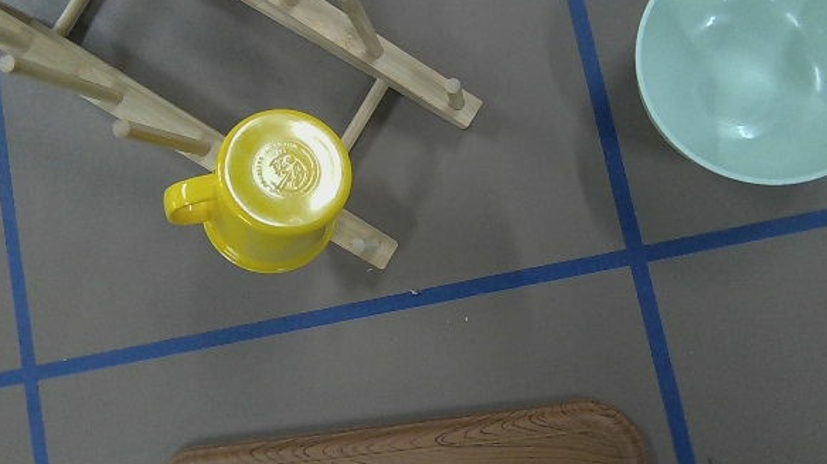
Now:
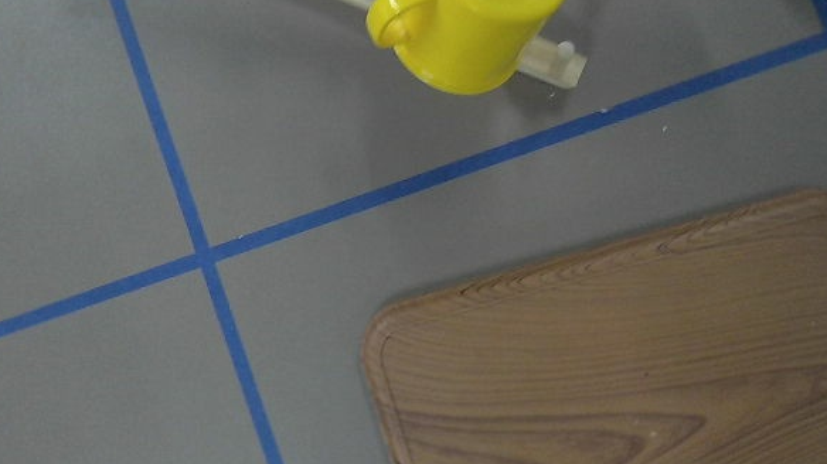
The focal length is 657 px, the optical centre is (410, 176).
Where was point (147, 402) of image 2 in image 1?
out of view
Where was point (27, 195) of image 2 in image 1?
out of view
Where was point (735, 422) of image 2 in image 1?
out of view
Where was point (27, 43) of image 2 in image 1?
out of view
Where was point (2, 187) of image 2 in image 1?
out of view
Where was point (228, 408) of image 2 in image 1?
out of view
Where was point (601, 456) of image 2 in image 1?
out of view
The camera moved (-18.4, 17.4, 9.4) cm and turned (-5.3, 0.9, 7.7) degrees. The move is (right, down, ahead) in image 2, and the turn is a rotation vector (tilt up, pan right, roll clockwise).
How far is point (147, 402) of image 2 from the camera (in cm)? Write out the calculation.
Match in image 1: out of view, so can't triangulate
Depth by eye ~ 37.3 cm
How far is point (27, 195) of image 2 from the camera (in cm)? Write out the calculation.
Match in image 1: out of view, so can't triangulate
Depth by eye ~ 38.0 cm
